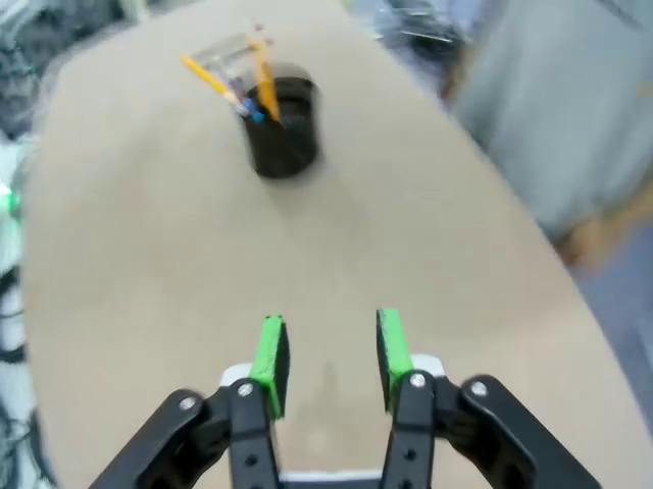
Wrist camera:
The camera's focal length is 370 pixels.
the spot at <80, 373> camera distance:
31 cm
viewer distance to the spot at <114, 226>:
39 cm
the holder at <284, 126> depth from viewpoint:
33 cm
the spot at <261, 121> or the spot at <421, 458> farther away:
The spot at <261, 121>
distance the holder at <284, 126> to the spot at <114, 226>:
23 cm
